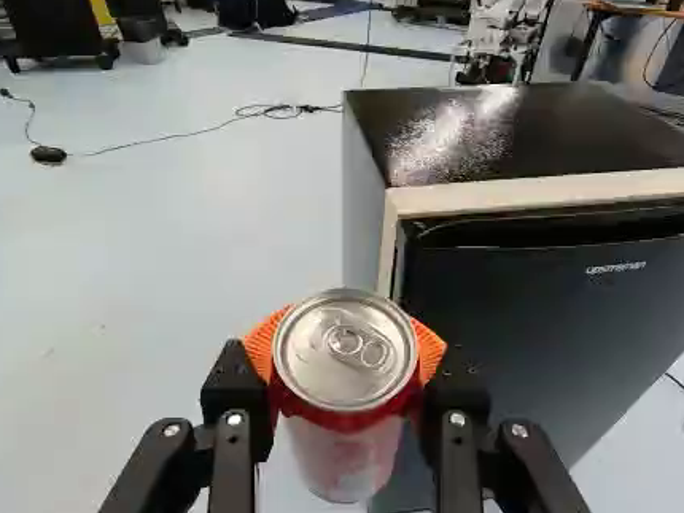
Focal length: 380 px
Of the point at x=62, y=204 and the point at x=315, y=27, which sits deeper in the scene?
the point at x=315, y=27
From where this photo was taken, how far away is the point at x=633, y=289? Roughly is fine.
around 0.4 m
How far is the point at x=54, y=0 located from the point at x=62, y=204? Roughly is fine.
around 2.8 m
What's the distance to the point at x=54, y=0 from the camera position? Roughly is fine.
around 3.4 m
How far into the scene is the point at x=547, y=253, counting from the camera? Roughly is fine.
around 0.4 m
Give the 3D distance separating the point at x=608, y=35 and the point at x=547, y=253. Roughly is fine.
around 3.6 m
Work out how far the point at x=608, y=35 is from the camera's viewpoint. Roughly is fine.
around 2.9 m
